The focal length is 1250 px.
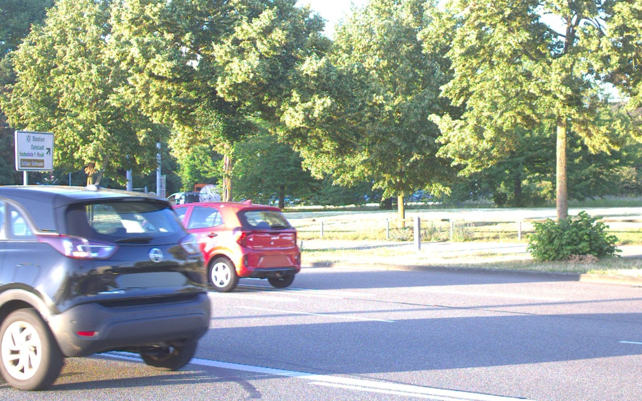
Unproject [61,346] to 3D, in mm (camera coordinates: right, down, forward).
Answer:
(-1948, 1087, 9393)

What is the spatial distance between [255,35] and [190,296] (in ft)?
76.1

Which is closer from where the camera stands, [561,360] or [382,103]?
[561,360]

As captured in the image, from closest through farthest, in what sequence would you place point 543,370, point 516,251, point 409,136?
point 543,370, point 516,251, point 409,136

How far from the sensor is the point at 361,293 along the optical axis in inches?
801

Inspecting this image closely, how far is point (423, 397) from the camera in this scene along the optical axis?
9.61 metres

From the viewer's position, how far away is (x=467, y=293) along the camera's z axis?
2042 cm

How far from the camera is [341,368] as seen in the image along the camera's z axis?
1117cm

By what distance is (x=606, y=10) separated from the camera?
990 inches

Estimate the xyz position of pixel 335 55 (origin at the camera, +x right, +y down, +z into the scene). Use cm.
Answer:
(40, -388, 3371)

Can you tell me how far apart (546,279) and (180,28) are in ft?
42.4

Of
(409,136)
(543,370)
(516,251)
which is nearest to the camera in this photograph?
(543,370)

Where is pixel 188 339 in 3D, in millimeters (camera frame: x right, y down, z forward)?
(-994, 1034, 9374)

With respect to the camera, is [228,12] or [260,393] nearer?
[260,393]

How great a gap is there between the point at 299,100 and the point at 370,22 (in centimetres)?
854

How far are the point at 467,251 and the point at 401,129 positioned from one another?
7.67 m

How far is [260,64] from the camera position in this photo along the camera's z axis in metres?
31.2

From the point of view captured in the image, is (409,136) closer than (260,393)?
No

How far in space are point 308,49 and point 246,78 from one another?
8.68 ft

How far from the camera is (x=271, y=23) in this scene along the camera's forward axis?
3187cm

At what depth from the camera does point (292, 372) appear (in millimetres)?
10913

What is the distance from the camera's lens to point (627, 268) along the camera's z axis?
82.5ft

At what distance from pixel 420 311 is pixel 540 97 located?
1155 centimetres
